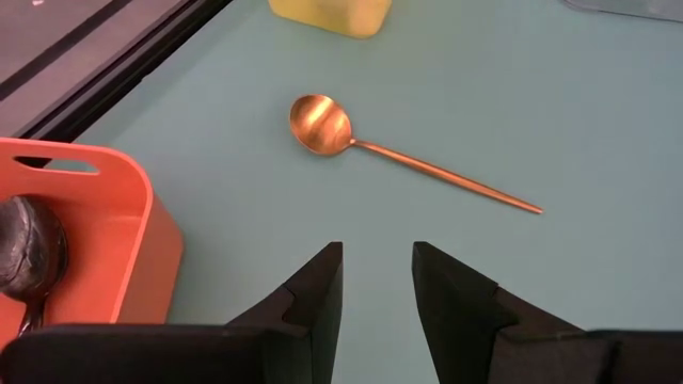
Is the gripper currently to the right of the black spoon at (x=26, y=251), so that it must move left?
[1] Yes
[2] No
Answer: [1]
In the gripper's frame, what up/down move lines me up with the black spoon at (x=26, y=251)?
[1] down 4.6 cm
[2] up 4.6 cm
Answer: [1]
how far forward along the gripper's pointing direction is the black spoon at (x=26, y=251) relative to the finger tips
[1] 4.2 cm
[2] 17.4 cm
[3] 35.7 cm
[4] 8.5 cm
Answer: [4]
